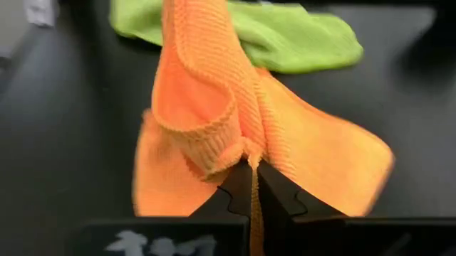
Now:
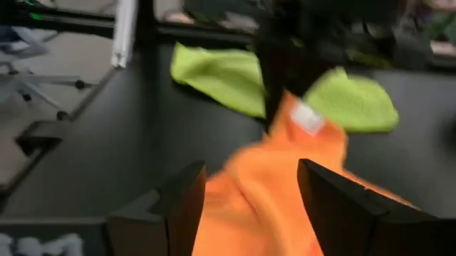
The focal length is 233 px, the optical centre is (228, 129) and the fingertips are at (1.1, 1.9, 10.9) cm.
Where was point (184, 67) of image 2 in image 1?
[128, 17]
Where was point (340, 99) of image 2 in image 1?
[304, 36]
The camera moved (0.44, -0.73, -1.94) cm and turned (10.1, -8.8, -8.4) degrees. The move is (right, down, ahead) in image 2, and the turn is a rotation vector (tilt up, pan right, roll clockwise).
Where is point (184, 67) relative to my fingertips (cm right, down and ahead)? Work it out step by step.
In image 1: (128, 17)
Lens distortion: small
Without the rotation = (128, 17) rotated by (-10.1, 8.8, 8.4) degrees = (185, 59)
Shift in y = 59 - 67 = -8 px, too small to triangulate
Depth ~ 32.2 cm
Right of the camera ~ -6.2 cm
Down from the camera ~ -8.7 cm
From the fingertips = (right, down, depth) - fingertips = (-6.2, -8.7, 32.2) - (1.1, 1.9, 10.9) = (-7.3, -10.6, 21.3) cm
If I closed now, would that point be between the fingertips? no
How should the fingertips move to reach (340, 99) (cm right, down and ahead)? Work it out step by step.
In image 1: (304, 36)
Lens distortion: small
Without the rotation = (304, 36) rotated by (-10.1, 8.8, 8.4) degrees = (351, 91)
Shift in x = 351 - 340 = 11 px
Pixels from centre = 351 - 228 = 123 px
Depth = (focal length * move right - pixels from centre * move ahead) / shift = (233 * 0.44 - 123 * (-1.94)) / 11 = (102.52 - (-238.62)) / 11 = 341.14 / 11 = 31.0 cm
Right of the camera ~ 15.1 cm
Down from the camera ~ -4.1 cm
From the fingertips = (right, down, depth) - fingertips = (15.1, -4.1, 31.0) - (1.1, 1.9, 10.9) = (14.0, -6.0, 20.1) cm
If I closed now, would that point be between the fingertips? no
